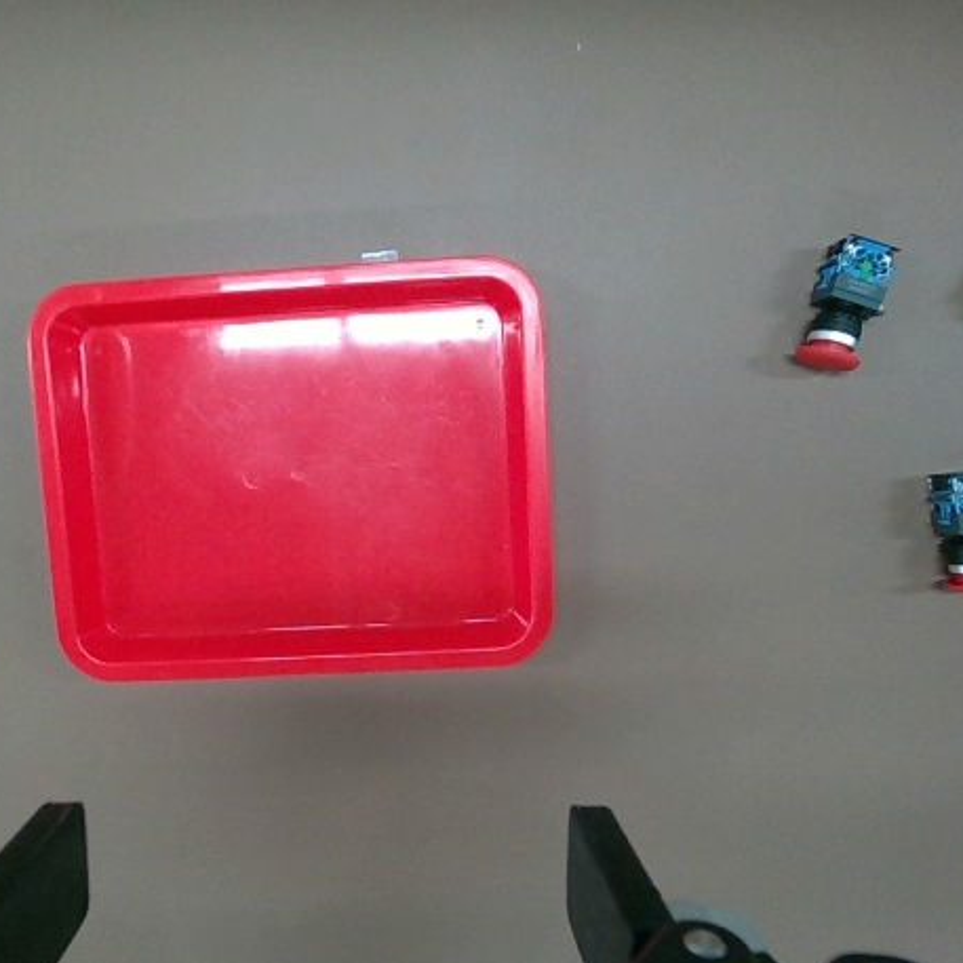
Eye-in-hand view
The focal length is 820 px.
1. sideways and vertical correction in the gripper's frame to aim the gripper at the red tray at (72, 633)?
20.4cm left / 5.5cm down.
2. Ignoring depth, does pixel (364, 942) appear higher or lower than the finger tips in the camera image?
Lower.
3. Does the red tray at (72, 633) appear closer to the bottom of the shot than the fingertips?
No.
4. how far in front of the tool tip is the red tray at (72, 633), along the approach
39.6cm.
